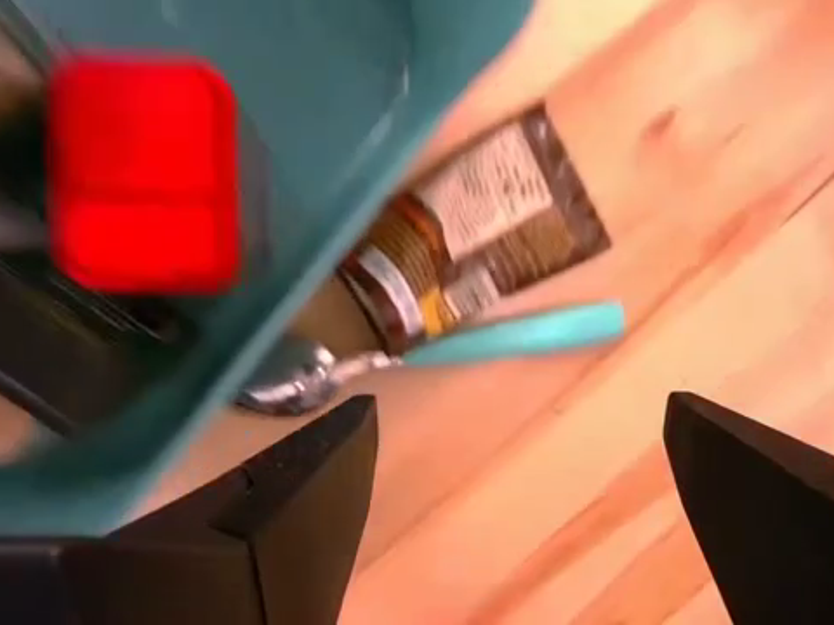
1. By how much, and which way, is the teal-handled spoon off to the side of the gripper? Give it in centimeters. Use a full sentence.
Laterally, the teal-handled spoon lies away from the gripper tips by 0.4 centimeters to the left.
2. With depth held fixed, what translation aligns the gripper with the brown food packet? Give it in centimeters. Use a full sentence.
In the plane perpendicular to the gripper's axis, the tool must move to align with the brown food packet by 0.9 centimeters to the left and 0.7 centimeters up.
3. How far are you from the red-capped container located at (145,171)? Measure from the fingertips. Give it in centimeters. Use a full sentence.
The distance separating the red-capped container from the fingertips is 12.7 centimeters.
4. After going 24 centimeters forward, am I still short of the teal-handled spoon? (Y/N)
N
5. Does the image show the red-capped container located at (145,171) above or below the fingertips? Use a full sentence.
In the image, the red-capped container located at (145,171) is above the fingertips.
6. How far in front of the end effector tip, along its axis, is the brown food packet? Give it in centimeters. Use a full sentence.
The approach-axis offset between the TCP and the brown food packet is 15.6 centimeters.
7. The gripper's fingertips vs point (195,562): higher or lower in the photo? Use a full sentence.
The gripper's fingertips are higher in the photo.
